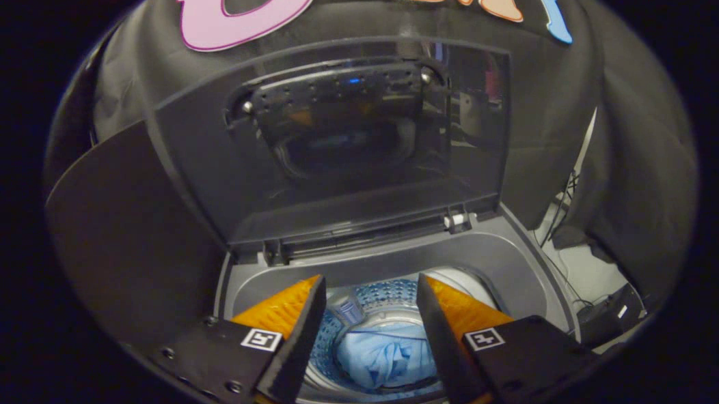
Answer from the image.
Operator: Report the depth value at the surface at [320, 110]. Give it in cm. No need to be exact.
Robot: In camera coordinates, the surface at [320, 110] has a depth of 16 centimetres.
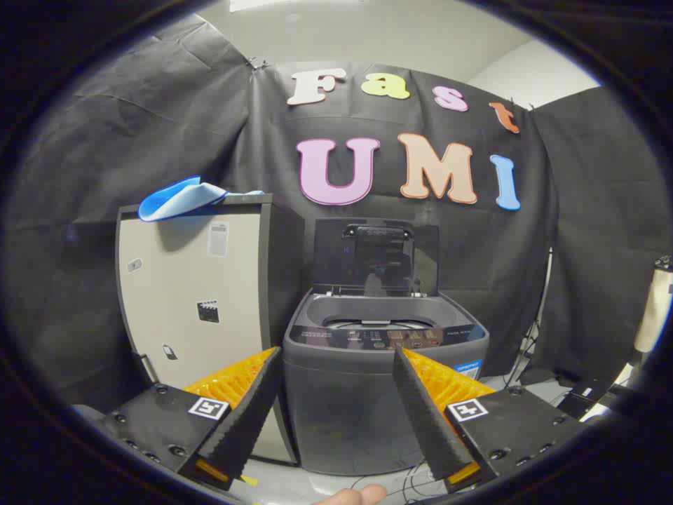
Operator: Report the depth value at the surface at [374, 347]. Give it in cm. No need to be exact.
Robot: In camera coordinates, the surface at [374, 347] has a depth of 32 centimetres.
